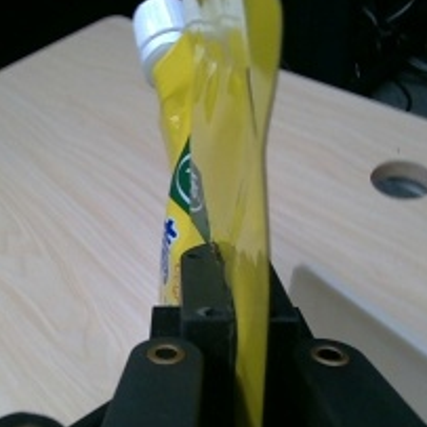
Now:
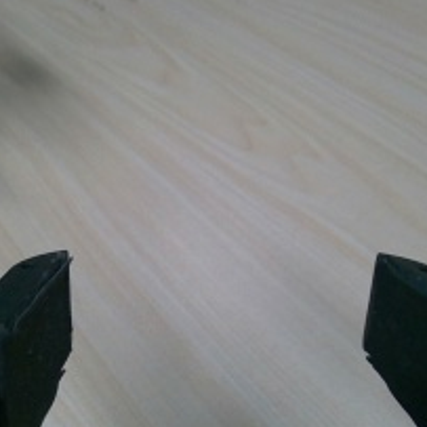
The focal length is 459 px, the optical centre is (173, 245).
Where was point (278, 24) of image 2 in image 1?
[57, 159]
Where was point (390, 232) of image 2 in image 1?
[57, 299]
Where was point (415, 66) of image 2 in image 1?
[125, 183]
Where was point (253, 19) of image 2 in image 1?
[43, 157]
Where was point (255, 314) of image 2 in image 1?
out of view
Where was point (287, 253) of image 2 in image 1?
out of view
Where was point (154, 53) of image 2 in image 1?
out of view
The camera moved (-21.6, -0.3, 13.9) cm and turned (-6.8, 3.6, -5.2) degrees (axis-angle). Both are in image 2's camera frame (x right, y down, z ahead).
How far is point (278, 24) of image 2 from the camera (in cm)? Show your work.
Match in image 1: (57, 159)
Lens distortion: small
Corrected for the turn = (57, 159) rotated by (6.8, -3.6, 5.2) degrees = (33, 87)
Parallax in x = 33 − 278 = -245 px
Pixels from centre = 33 − 173 = -140 px
Depth = (focal length × move right − pixels from centre × move ahead) ÷ parallax = (459 × (-21.6) − (-140) × 13.9) ÷ (-245) = (-9914.4 − (-1946)) ÷ (-245) = -7968.4 ÷ (-245) = 32.5 cm
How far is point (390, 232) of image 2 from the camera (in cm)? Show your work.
Match in image 1: (57, 299)
Lens distortion: small
Corrected for the turn = (57, 299) rotated by (6.8, -3.6, 5.2) degrees = (25, 233)
Parallax in x = 25 − 390 = -365 px
Pixels from centre = 25 − 173 = -148 px
Depth = (focal length × move right − pixels from centre × move ahead) ÷ parallax = (459 × (-21.6) − (-148) × 13.9) ÷ (-365) = (-9914.4 − (-2057.2)) ÷ (-365) = -7857.2 ÷ (-365) = 21.5 cm
